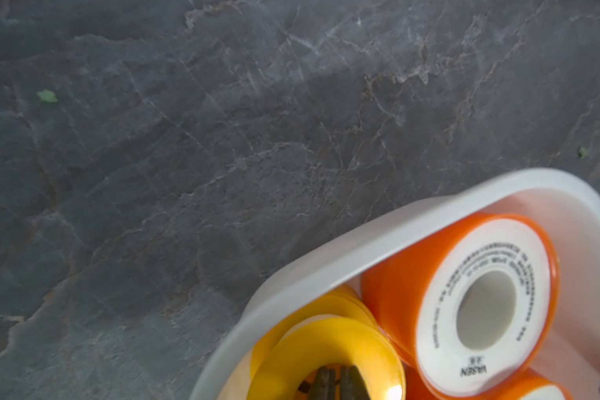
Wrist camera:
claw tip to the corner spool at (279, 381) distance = 0.02 metres
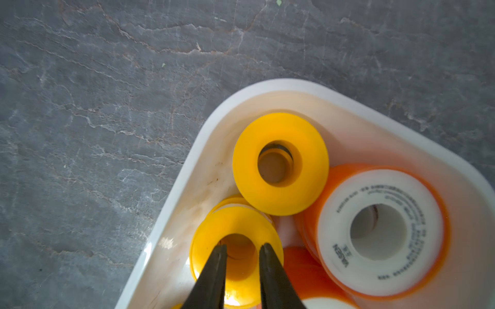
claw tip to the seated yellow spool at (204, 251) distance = 0.03 metres
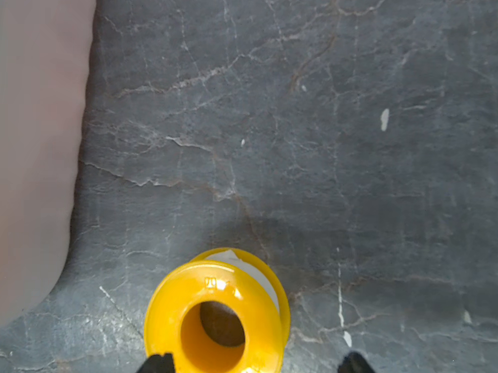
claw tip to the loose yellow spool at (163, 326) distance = 0.06 metres
